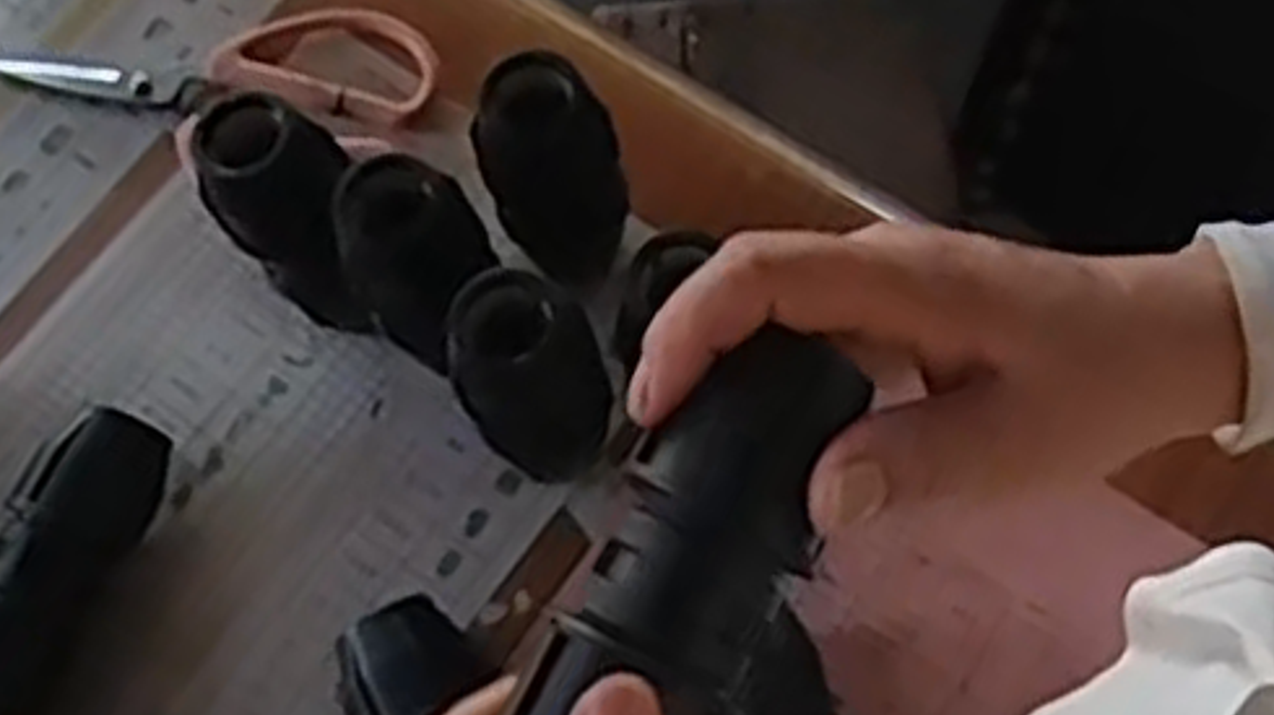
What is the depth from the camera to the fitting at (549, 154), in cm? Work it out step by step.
Edge pixels: (513, 55), (594, 282)
Physical size across the line of sight: about 8.5 cm
Apparent size = sqrt((594 - 513)^2 + (282 - 55)^2) = 241 px
Focal length: about 1620 px
Depth = focal length * physical size / apparent size = 1620 * 8.5 / 241 = 57.1 cm
